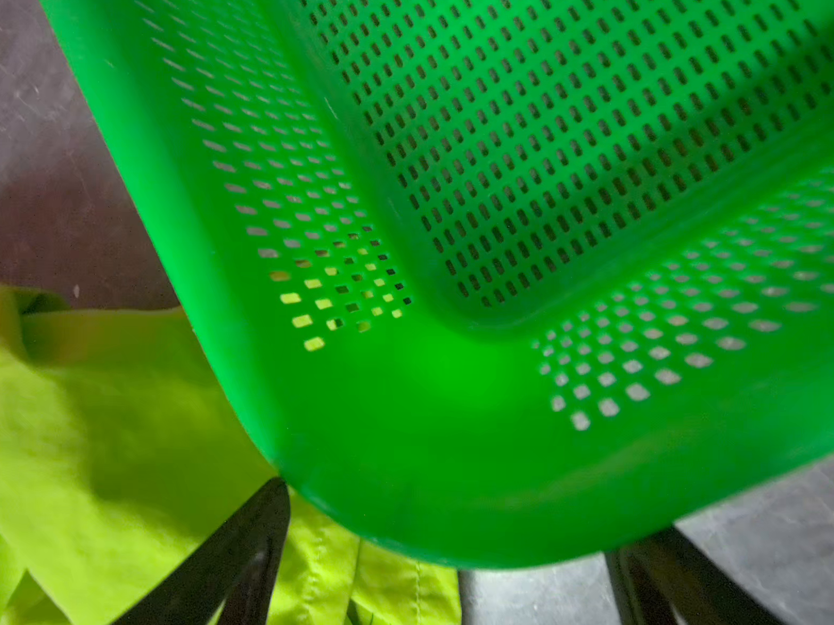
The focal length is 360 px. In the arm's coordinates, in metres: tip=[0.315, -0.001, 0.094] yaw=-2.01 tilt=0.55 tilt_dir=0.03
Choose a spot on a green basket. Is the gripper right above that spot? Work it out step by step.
Green basket: at (557, 237)
Where the gripper would land: (434, 501)
Offset right in the picture ~ 0.034 m
Offset up in the picture ~ 0.075 m
Picture right, in the arm's axes = (cos(yaw), sin(yaw)) = (cos(-2.01), sin(-2.01)) = (-0.425, -0.905)
Picture up, in the arm's axes = (-sin(yaw), cos(yaw)) = (0.905, -0.425)
Move = offset right * picture right + offset up * picture up = 0.034 * (-0.425, -0.905) + 0.075 * (0.905, -0.425) = (0.053, -0.063) m
Goal = tip + move = (0.315, -0.001) + (0.053, -0.063) = (0.368, -0.064) m
Distance to move = sqrt(0.053**2 + (-0.063)**2) = 0.082 m
Lined up (within 0.02 m)? 0.082 >= 0.02, so no
